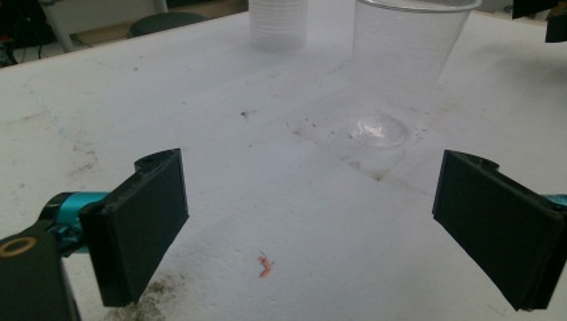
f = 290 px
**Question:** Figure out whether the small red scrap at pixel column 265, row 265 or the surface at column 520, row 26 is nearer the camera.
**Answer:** small red scrap at pixel column 265, row 265

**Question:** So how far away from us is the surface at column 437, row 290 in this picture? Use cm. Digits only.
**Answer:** 13.0

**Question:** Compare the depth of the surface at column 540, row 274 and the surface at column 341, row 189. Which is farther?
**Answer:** surface at column 341, row 189

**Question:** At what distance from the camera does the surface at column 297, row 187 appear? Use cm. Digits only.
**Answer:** 18.0

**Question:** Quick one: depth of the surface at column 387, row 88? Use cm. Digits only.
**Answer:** 18.4

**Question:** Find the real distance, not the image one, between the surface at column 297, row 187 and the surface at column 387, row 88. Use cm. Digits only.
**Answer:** 8.5

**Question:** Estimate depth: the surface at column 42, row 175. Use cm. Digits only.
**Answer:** 18.4

